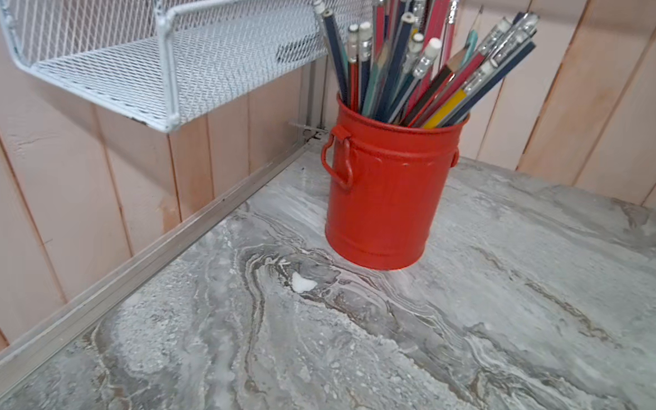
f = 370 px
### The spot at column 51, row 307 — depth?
Estimated at 27.7 cm.

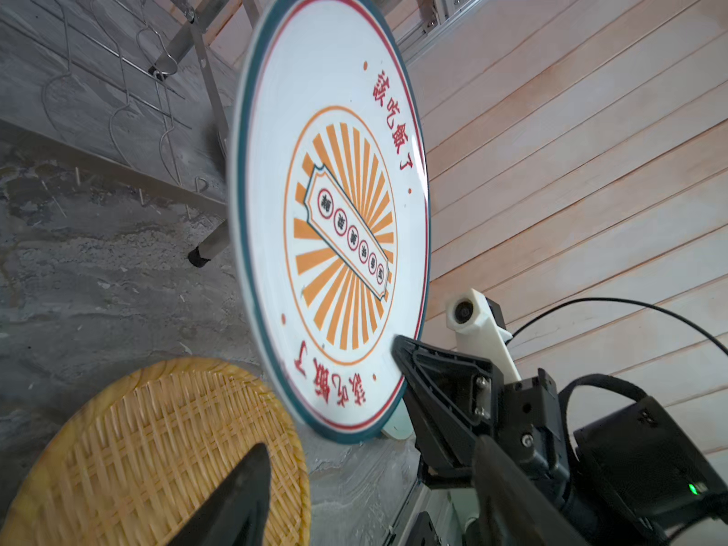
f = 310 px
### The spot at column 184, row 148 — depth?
Estimated at 35.4 cm.

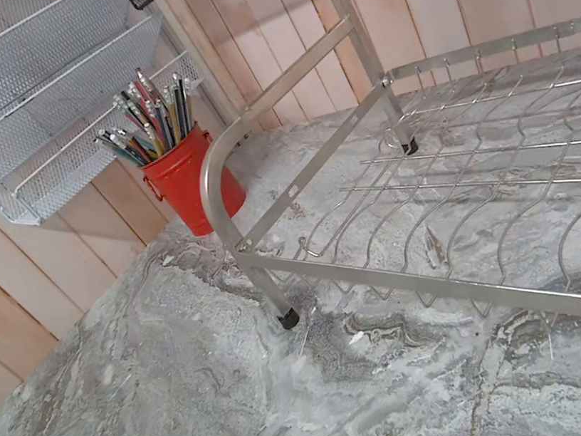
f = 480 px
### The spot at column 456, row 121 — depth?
Estimated at 51.2 cm.

